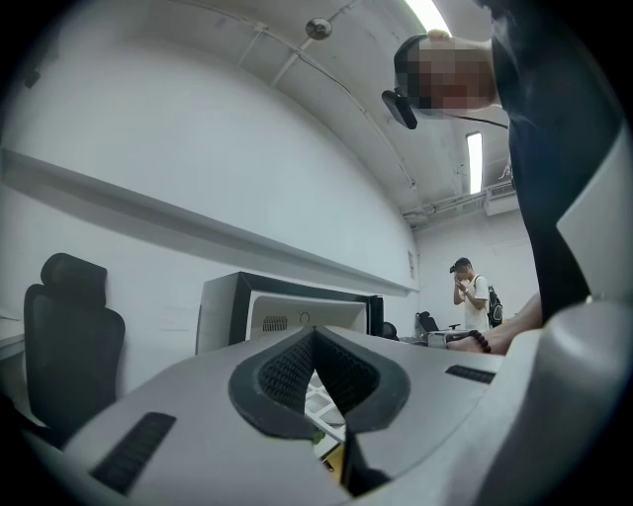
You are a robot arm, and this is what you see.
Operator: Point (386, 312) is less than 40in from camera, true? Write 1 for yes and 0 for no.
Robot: 0
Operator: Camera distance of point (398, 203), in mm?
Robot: Approximately 2576mm.
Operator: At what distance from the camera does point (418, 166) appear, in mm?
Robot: About 1910mm from the camera.
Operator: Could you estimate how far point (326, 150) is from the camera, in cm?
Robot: About 135.6cm.
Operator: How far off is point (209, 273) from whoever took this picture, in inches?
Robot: It's about 24.4in away.
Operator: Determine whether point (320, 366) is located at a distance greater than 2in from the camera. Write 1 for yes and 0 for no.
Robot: 1
